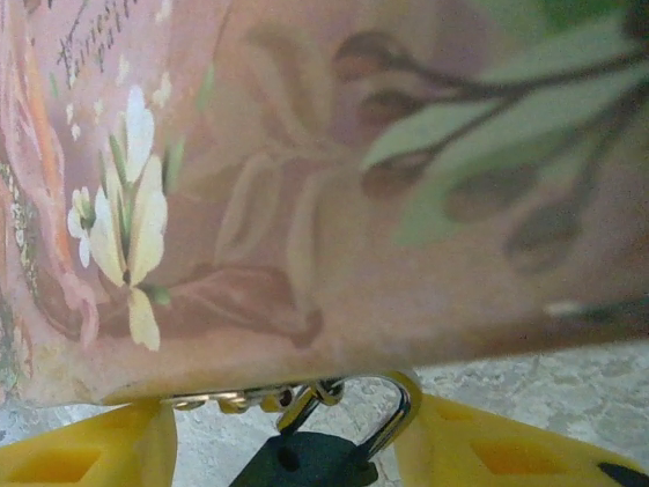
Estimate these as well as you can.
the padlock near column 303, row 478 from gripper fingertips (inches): 0.5
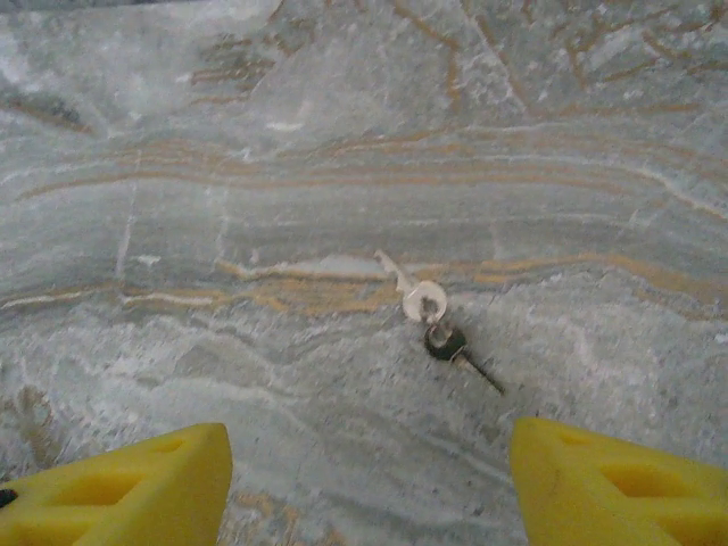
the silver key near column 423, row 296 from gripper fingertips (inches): 2.4
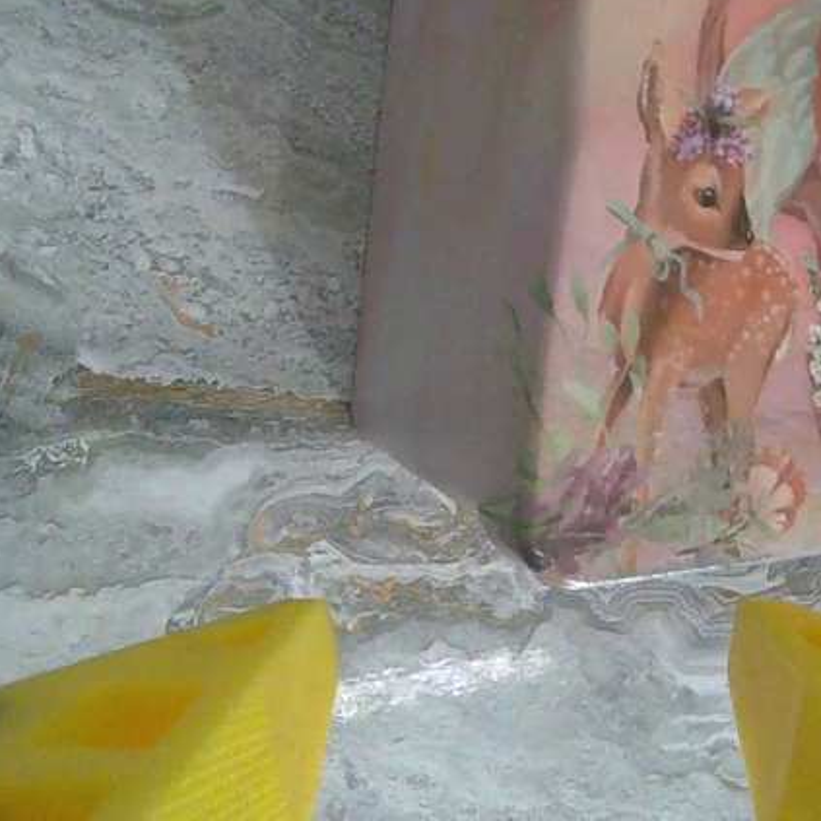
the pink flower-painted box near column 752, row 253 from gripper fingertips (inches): 3.1
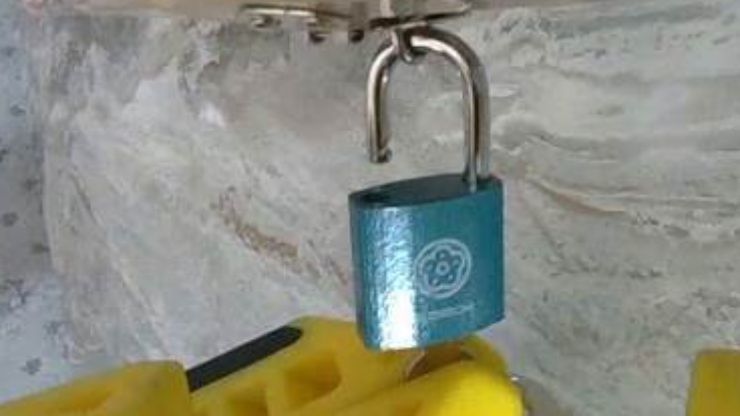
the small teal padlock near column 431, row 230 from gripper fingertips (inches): 1.2
